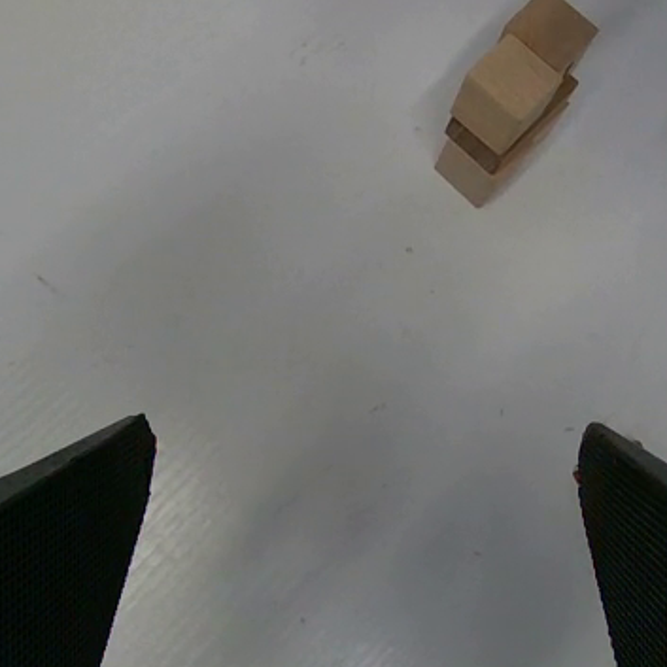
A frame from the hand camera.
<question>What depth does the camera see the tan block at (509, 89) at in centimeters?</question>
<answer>29.5 cm</answer>
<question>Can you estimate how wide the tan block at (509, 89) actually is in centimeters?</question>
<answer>3.3 cm</answer>
